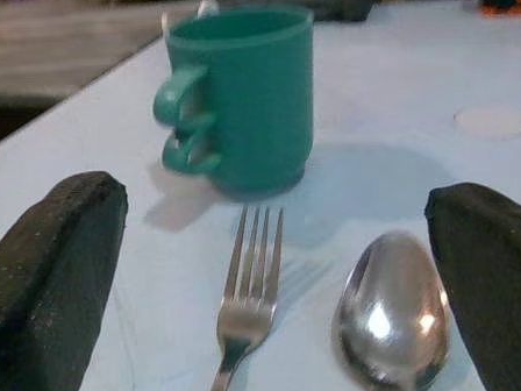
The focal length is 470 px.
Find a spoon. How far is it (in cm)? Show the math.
Location: (391, 312)
Edge pixels: (338, 343), (447, 343)
Apparent span = 447 - 338 = 109 px
Physical span ≈ 3.6 cm
Distance = focal length * physical span / apparent span = 470 * 3.6 / 109 = 15.5 cm
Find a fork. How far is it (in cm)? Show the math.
Location: (249, 297)
Edge pixels: (217, 324), (266, 335)
Apparent span = sqrt((266 - 217)^2 + (335 - 324)^2) = 50 px
Physical span ≈ 2.1 cm
Distance = focal length * physical span / apparent span = 470 * 2.1 / 50 = 19.7 cm
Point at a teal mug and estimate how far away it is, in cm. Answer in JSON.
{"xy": [234, 101], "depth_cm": 22.6}
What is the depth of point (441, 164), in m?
0.278
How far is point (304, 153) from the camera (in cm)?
26.2
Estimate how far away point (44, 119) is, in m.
0.419
